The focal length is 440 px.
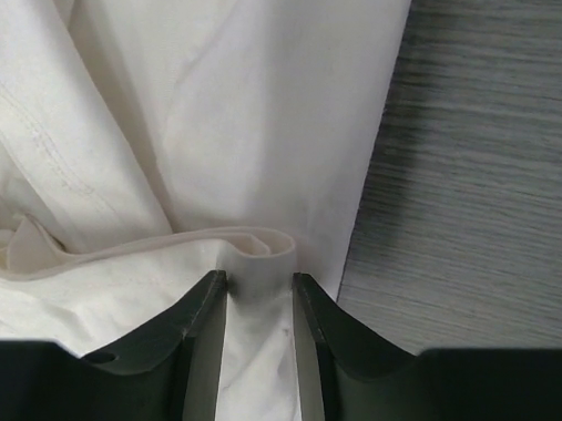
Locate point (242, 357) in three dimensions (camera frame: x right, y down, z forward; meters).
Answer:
(-0.015, 0.056, 0.162)

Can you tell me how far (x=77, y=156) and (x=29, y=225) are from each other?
0.04 metres

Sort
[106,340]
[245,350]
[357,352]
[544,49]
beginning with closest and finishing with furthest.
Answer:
[357,352] → [544,49] → [245,350] → [106,340]

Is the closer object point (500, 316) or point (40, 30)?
point (40, 30)

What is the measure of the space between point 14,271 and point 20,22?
85 millimetres

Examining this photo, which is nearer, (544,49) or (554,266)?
(544,49)

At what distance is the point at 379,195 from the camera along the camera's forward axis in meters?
0.14

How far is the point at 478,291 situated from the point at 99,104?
13.7 cm

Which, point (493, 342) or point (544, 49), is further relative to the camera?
point (493, 342)

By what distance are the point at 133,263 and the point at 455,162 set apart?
0.11 meters

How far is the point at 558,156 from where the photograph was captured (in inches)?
4.77

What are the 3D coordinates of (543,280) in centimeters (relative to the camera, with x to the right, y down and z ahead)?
(8.3, 2.2, 13.9)

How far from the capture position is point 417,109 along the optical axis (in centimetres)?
12.5

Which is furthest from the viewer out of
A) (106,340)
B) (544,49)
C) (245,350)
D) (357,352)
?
(106,340)

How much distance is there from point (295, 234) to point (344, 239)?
0.02 meters

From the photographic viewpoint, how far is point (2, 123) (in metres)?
0.14

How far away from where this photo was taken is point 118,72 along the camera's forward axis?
0.442ft

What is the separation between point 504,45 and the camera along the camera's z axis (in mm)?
113

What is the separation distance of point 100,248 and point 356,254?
9.4 cm

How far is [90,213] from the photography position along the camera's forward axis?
151 millimetres

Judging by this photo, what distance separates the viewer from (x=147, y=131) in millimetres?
141

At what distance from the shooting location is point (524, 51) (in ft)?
0.37

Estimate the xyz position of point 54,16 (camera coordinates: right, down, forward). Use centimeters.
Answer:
(-6.4, -5.5, 12.2)
